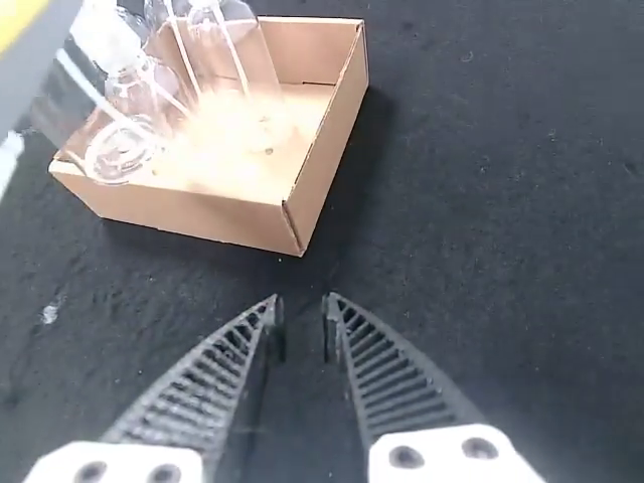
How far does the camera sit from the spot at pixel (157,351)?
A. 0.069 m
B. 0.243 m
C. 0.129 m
B. 0.243 m
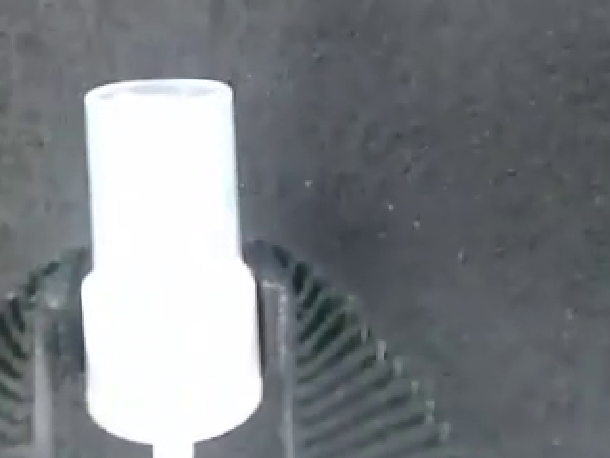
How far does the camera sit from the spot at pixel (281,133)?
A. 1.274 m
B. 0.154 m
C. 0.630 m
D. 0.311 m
B. 0.154 m
